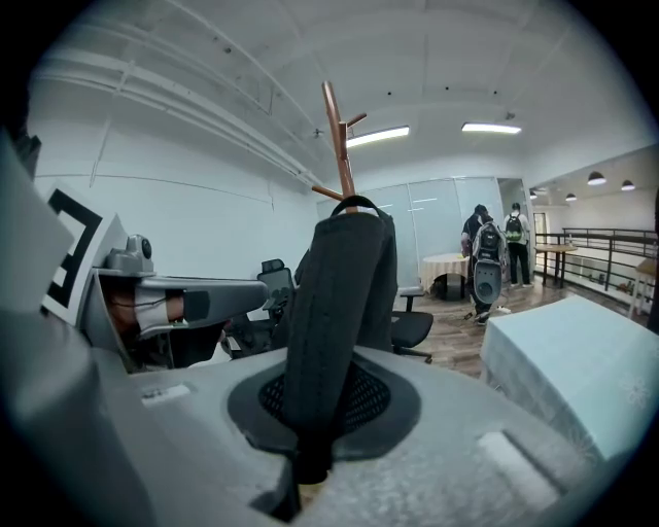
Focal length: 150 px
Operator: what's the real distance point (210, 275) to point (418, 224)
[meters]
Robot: 3.80 metres
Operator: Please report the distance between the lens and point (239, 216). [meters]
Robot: 1.97 metres.
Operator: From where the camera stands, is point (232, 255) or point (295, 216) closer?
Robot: Closer: point (232, 255)
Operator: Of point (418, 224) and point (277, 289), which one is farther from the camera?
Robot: Point (418, 224) is deeper.
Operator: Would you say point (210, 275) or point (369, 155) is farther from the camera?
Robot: My answer is point (369, 155).
